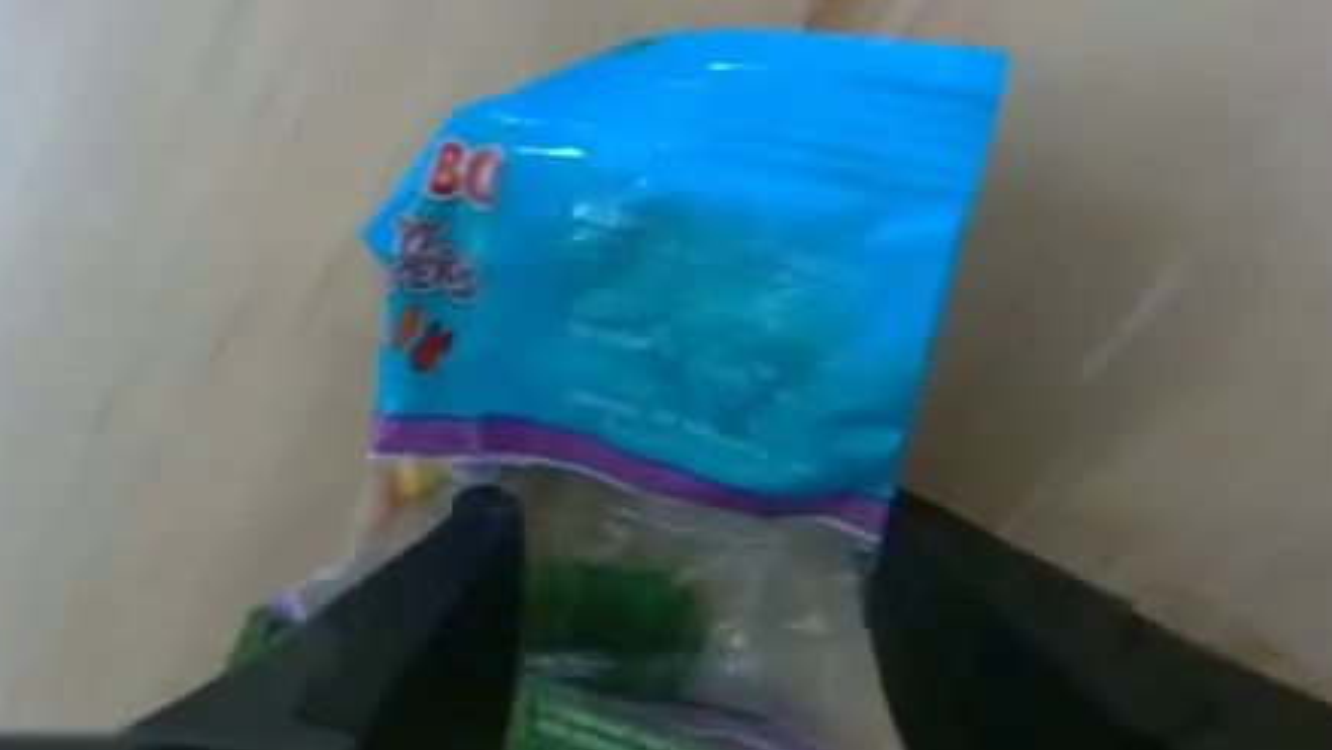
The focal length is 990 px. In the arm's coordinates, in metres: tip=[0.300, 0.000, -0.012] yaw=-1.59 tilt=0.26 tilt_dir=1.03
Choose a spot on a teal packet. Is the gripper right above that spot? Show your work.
Teal packet: pixel (678, 381)
Where the gripper would land: (697, 529)
Offset right in the image ~ 0.002 m
Offset up in the image ~ 0.021 m
Image right, in the arm's axes = (cos(yaw), sin(yaw)) = (cos(-1.59), sin(-1.59)) = (-0.019, -1.000)
Image up, in the arm's axes = (-sin(yaw), cos(yaw)) = (1.000, -0.019)
Move = offset right * image right + offset up * image up = 0.002 * (-0.019, -1.000) + 0.021 * (1.000, -0.019) = (0.021, -0.002) m
Goal = tip + move = (0.300, 0.000) + (0.021, -0.002) = (0.321, -0.002) m
Length of the move = sqrt(0.021**2 + (-0.002)**2) = 0.021 m
Lined up (within 0.02 m)? 0.021 >= 0.02, so no
